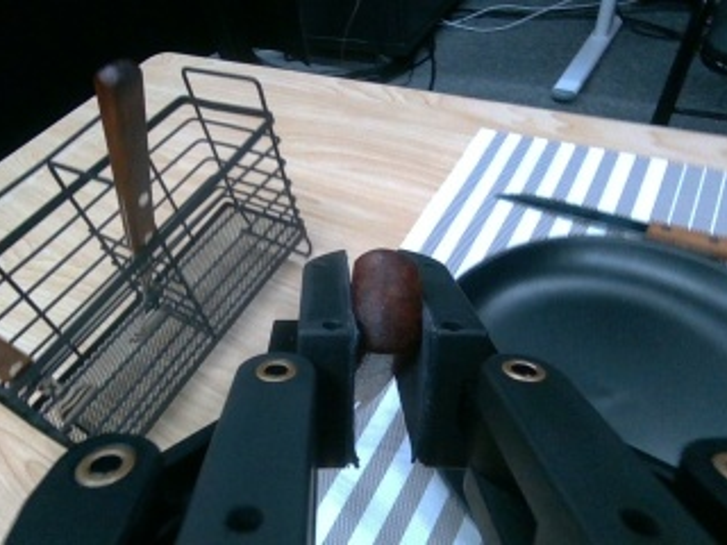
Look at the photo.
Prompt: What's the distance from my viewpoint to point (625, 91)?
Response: Close to 150.9cm.

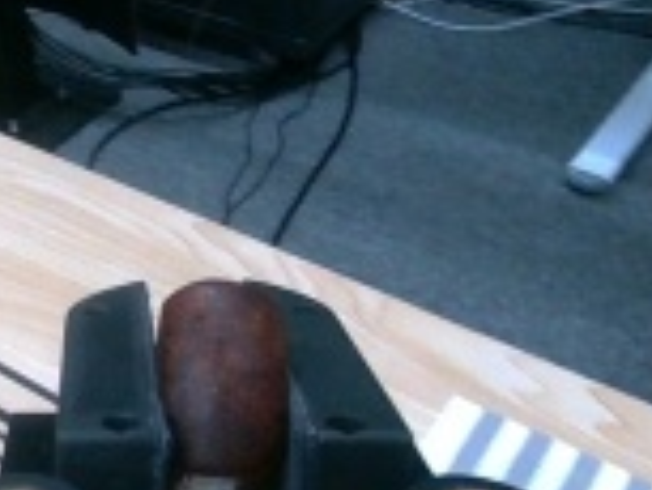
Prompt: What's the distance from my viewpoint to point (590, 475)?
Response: Close to 45.1cm.

